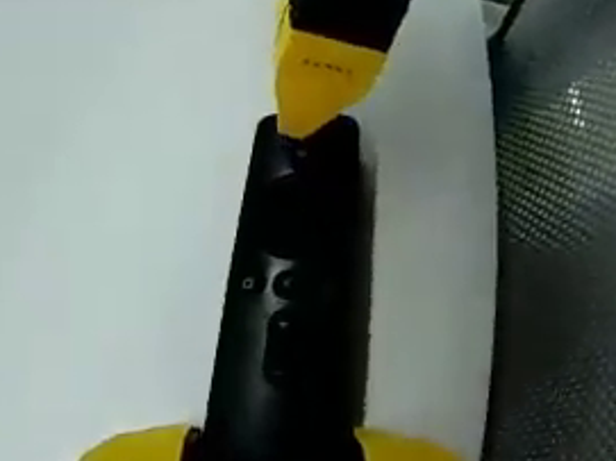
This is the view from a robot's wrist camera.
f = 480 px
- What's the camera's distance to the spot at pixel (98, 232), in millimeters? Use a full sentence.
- Looking through the camera, the spot at pixel (98, 232) is about 153 mm away.
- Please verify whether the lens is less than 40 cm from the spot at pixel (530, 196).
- Yes.
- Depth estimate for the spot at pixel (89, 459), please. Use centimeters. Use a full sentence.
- The distance between the lens and the spot at pixel (89, 459) is 8.4 cm.
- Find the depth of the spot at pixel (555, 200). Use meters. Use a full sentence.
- The spot at pixel (555, 200) lies at roughly 0.147 m from the camera.
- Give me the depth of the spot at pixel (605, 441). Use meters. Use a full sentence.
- Seen from the camera, the spot at pixel (605, 441) lies at a depth of 0.100 m.
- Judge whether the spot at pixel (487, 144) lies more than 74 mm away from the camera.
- Yes.
